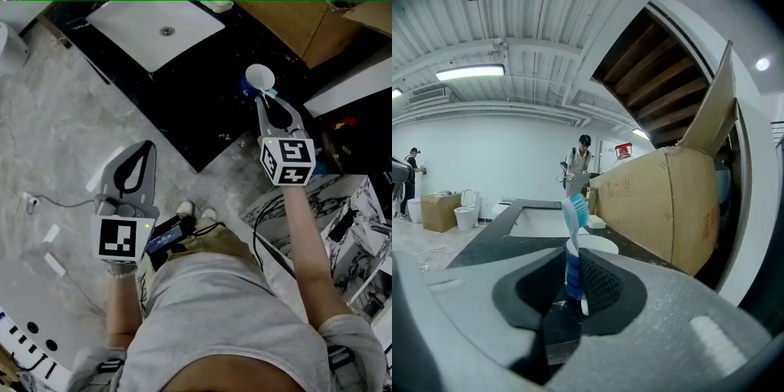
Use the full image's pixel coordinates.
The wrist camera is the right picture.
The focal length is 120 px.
The segment joining the large cardboard box @ <662, 206> and the surface at <654, 141> has a length of 2085 millimetres.
Between the surface at <611, 114> and the large cardboard box @ <662, 206>, the more distant from the lens is the surface at <611, 114>.
The picture puts the surface at <487, 115> at a depth of 1676 millimetres.
